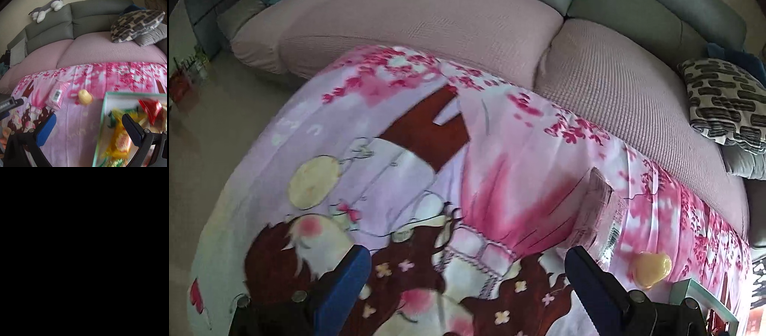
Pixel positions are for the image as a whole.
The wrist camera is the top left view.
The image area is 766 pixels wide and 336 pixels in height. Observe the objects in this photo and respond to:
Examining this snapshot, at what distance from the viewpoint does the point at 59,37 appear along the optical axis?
783 mm

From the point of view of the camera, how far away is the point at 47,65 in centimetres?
47.4

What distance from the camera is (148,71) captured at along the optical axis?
0.787ft

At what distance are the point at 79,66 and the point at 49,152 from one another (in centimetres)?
35.6

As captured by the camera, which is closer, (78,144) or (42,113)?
(78,144)

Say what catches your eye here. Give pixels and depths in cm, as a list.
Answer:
- pink packet (57, 96): 23.3 cm
- yellow sweet (85, 97): 20.8 cm
- green box (103, 115): 16.8 cm
- yellow packet (120, 140): 9.2 cm
- printed cloth (74, 128): 18.3 cm

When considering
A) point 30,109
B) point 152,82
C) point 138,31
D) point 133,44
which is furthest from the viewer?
point 133,44

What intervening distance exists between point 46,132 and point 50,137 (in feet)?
0.506

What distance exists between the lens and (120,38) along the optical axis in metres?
0.372

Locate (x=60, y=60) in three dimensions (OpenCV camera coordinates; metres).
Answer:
(-0.147, -0.145, 0.473)

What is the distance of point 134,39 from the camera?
37.5 centimetres

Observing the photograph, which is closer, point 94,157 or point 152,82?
point 94,157

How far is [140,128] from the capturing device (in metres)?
0.057

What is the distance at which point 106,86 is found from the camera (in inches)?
9.64

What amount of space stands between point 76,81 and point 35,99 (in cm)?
18.6

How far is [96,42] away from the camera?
46.2 centimetres

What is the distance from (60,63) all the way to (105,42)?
0.305 m

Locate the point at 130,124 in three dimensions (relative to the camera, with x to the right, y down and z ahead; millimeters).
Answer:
(55, 48, 72)
